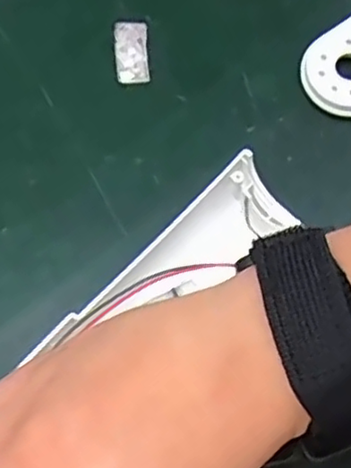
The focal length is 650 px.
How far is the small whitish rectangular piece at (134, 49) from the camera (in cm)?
32.6
